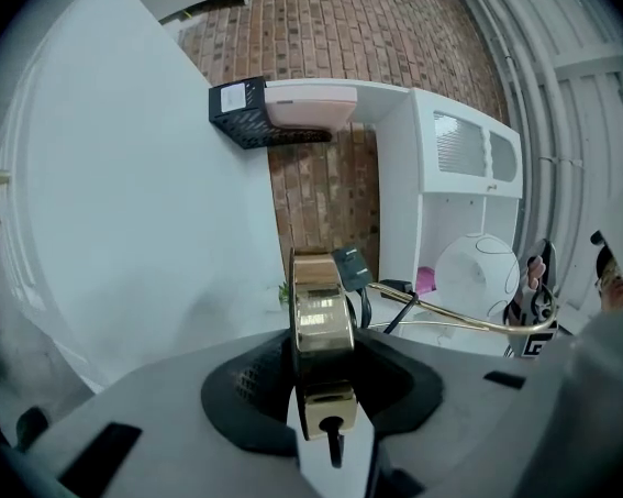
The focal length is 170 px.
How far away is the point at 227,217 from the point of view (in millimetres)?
390

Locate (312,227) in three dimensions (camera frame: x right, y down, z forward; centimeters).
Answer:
(0.4, -9.7, 72.1)

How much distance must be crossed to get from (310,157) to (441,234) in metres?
0.698

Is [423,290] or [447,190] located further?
[423,290]

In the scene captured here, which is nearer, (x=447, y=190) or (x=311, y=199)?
(x=447, y=190)

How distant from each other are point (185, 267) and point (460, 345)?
52.09 inches

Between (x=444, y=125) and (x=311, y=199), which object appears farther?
(x=311, y=199)

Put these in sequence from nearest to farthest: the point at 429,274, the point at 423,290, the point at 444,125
the point at 444,125, the point at 423,290, the point at 429,274

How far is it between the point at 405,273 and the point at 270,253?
19.73 inches

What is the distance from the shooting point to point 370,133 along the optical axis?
60.6cm

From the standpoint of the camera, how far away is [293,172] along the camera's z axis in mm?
644

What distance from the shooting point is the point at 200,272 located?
0.257m

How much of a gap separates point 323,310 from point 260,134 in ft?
1.709

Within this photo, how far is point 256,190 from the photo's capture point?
574mm

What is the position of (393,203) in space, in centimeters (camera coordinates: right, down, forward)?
(29.0, -16.0, 53.4)

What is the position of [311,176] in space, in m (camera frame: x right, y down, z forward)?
(-0.002, -0.302, 0.655)

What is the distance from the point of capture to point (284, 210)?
0.689 meters

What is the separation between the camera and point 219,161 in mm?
345

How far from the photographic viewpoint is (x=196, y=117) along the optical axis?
0.762 ft

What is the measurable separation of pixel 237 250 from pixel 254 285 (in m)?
0.149

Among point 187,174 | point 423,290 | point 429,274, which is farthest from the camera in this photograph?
point 429,274

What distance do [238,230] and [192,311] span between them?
28.2 cm

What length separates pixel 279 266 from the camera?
66.8cm
